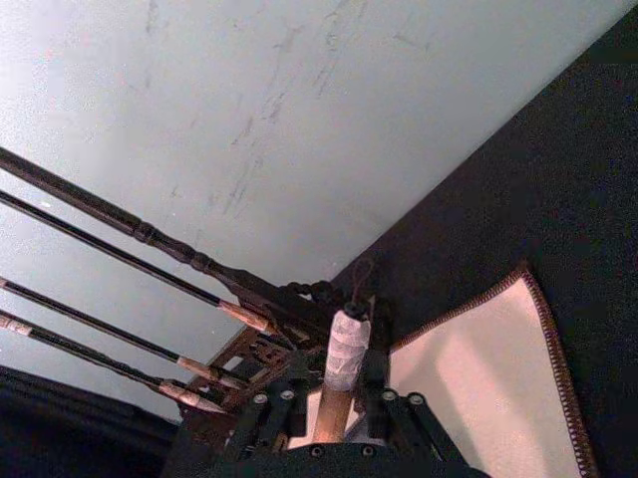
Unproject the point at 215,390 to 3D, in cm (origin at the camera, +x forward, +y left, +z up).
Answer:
(43.2, 11.2, -16.7)

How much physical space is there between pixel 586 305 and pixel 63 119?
0.468 meters

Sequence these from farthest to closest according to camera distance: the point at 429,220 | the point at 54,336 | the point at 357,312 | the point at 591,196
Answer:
the point at 54,336, the point at 429,220, the point at 591,196, the point at 357,312

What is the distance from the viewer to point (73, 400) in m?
0.951

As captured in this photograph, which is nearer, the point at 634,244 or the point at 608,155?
the point at 634,244

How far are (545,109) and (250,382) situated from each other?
34.0cm

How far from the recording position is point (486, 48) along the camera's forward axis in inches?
11.36

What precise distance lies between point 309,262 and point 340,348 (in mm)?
355

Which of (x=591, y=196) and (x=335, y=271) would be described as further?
(x=335, y=271)

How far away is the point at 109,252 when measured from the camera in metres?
0.255

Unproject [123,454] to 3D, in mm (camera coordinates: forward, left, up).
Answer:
(958, 478, -531)

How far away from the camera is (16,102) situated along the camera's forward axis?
0.390 metres

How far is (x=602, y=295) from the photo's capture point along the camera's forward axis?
18.3 cm

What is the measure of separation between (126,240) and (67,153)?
13.6cm

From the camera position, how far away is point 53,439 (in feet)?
2.992

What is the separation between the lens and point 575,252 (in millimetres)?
206

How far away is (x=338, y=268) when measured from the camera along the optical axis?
0.493 meters

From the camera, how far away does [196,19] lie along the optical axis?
30.7cm

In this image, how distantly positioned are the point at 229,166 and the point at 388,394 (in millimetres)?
320

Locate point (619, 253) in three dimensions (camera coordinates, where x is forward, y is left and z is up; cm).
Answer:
(18.5, -14.4, -0.7)

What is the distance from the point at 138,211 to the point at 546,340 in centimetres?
44.5

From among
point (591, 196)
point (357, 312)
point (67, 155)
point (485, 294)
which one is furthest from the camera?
point (67, 155)

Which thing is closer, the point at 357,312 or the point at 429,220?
the point at 357,312
